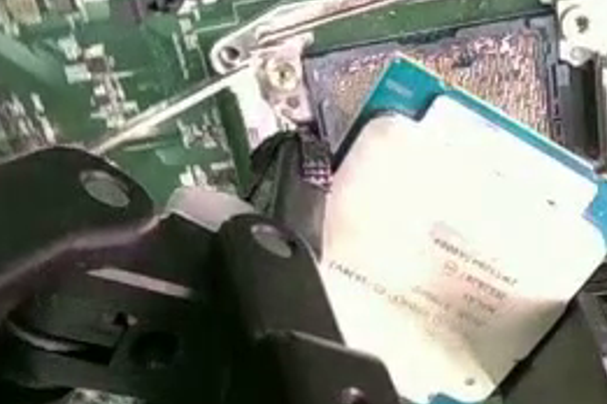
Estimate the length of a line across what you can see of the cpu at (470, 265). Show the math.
Real span ≈ 4.5 cm
Endpoints: (326, 185), (560, 315)
Span in the image = sqrt((560 - 326)^2 + (315 - 185)^2) = 268 px
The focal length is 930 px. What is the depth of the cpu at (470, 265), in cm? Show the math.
Distance from the camera = focal length * real span / span in the image = 930 * 4.5 / 268 = 15.6 cm
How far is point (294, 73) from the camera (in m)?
0.217
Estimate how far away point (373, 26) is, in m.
0.215
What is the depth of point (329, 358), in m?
0.094
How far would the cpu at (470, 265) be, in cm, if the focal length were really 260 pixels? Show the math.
Distance from the camera = focal length * real span / span in the image = 260 * 4.5 / 268 = 4.4 cm
